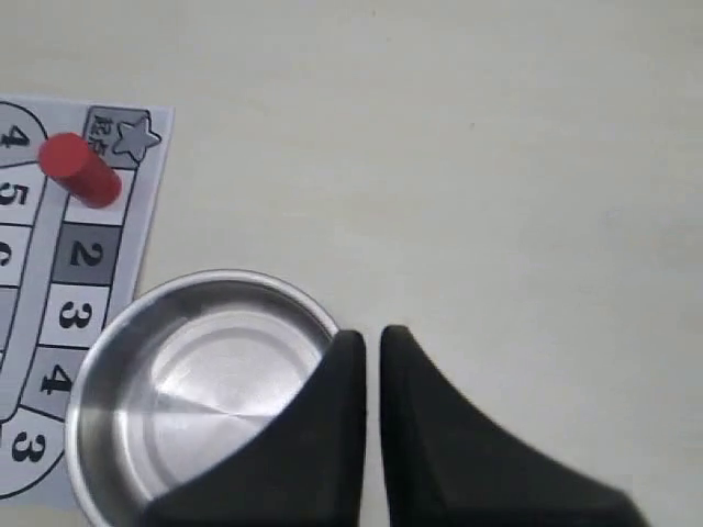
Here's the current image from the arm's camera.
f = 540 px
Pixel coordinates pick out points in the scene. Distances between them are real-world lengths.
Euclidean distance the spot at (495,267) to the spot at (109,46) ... 36.3 cm
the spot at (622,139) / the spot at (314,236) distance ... 25.6 cm
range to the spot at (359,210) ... 41.4 cm
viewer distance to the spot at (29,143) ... 43.0 cm
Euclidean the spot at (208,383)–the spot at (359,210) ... 16.6 cm
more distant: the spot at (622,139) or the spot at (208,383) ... the spot at (622,139)
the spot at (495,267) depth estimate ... 40.1 cm
